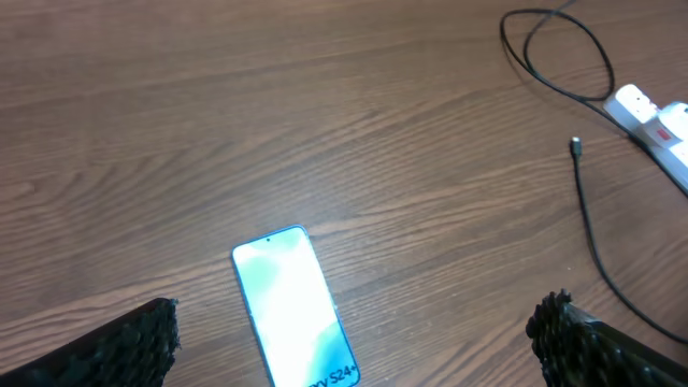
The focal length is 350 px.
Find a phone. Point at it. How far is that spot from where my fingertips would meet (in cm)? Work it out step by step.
Where the fingertips would meet: at (341, 318), depth ≈ 9.5 cm
Phone: at (292, 306), depth ≈ 32.7 cm
Forward = object depth - fingertip depth = 32.7 - 9.5 = 23.2 cm
Right of the fingertips ≈ -4.8 cm
Down from the fingertips ≈ 7.2 cm
Straight-line distance = √(forward² + right² + down²) = √(23.2² + (-4.8)² + 7.2²) = 24.8 cm
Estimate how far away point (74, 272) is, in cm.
30.4
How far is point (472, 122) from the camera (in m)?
0.470
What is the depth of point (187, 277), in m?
0.322
